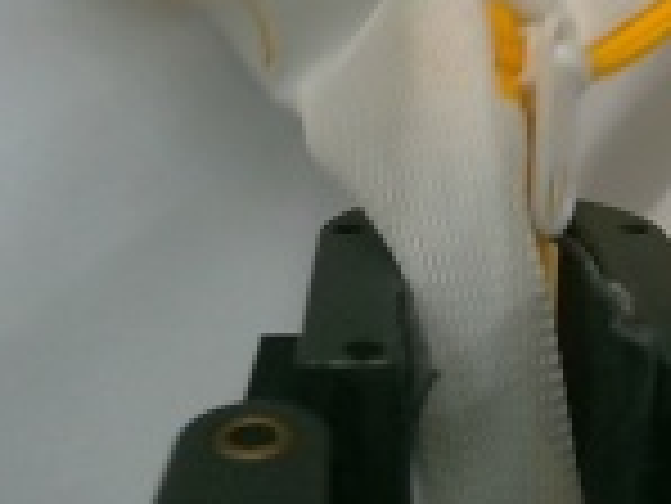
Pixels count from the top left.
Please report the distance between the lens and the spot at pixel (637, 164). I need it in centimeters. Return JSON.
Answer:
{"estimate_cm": 18.0}
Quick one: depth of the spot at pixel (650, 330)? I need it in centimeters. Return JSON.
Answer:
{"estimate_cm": 7.8}
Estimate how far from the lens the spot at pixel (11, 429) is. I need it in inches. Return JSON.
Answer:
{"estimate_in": 5.6}
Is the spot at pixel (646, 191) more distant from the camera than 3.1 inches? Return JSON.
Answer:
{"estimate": true}
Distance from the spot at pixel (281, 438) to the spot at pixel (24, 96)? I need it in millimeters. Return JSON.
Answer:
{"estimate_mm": 115}
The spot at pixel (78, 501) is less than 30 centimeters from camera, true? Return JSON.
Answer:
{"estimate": true}
